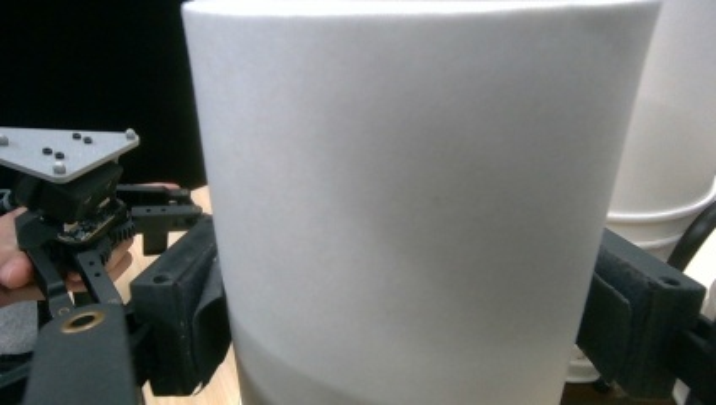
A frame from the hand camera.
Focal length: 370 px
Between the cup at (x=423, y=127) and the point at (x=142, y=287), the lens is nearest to the cup at (x=423, y=127).
